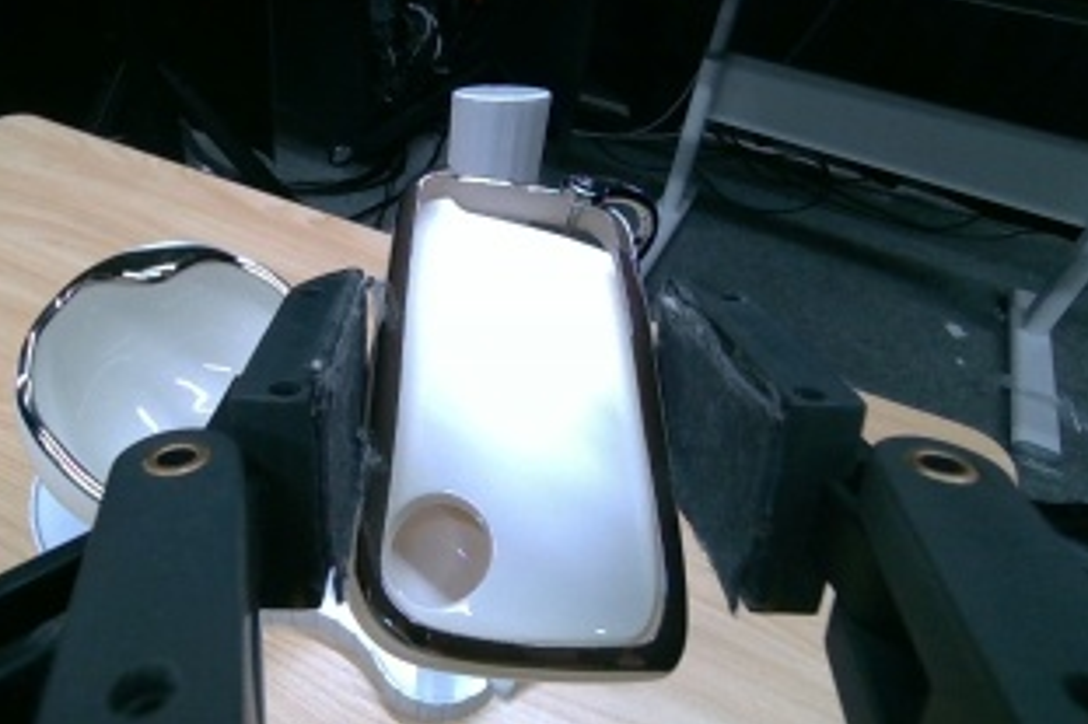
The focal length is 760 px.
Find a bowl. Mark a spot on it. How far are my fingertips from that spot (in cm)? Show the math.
Where the fingertips would meet: pixel (510, 351), depth ≈ 11.2 cm
Bowl: pixel (145, 334), depth ≈ 36.0 cm
Forward = object depth − fingertip depth = 36.0 − 11.2 = 24.8 cm
Right of the fingertips ≈ -15.3 cm
Down from the fingertips ≈ 0.6 cm
Distance = √(forward² + right² + down²) = √(24.8² + (-15.3)² + 0.6²) = 29.1 cm
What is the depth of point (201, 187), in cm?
59.8
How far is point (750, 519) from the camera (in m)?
0.08
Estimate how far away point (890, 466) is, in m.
0.07
